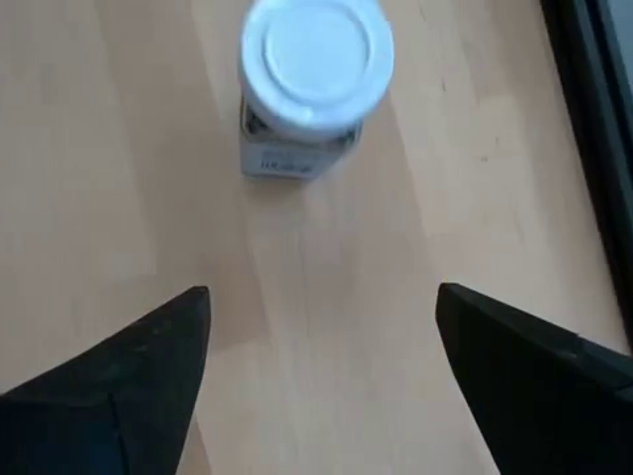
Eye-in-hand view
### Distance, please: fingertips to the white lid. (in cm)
6.6 cm.

